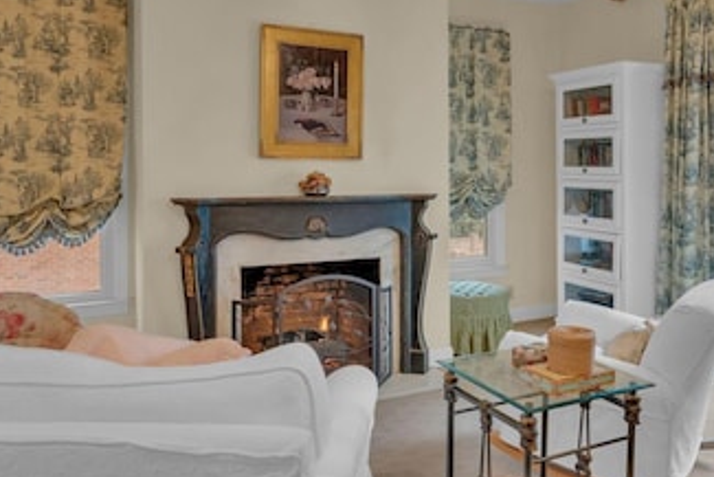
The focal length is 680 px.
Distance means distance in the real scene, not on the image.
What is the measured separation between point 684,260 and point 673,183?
52cm

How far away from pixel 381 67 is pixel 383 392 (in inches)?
79.2

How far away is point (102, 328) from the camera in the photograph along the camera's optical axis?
255 cm

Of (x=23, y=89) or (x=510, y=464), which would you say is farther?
(x=23, y=89)

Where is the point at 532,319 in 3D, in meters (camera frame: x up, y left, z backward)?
(-0.68, -1.51, -5.77)

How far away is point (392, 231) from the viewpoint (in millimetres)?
4335

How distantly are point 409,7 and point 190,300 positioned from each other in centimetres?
223

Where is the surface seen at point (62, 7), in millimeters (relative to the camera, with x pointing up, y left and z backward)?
(1343, 1676, -4066)

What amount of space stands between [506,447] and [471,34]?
3.22 metres

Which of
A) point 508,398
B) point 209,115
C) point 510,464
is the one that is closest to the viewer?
point 508,398

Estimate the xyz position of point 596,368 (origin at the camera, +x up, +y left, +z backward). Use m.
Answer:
(-0.44, -0.83, -2.33)

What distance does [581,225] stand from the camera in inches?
192

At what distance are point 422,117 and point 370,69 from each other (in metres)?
0.48

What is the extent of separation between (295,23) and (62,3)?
1322mm

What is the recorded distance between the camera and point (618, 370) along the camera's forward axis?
2329 millimetres

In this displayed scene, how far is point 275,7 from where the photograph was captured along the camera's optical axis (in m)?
4.00

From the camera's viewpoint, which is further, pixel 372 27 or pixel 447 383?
pixel 372 27

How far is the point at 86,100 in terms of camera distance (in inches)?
164

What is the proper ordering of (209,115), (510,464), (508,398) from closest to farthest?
(508,398)
(510,464)
(209,115)

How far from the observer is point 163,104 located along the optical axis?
150 inches

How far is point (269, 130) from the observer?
13.3 feet

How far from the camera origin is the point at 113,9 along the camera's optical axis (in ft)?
13.7
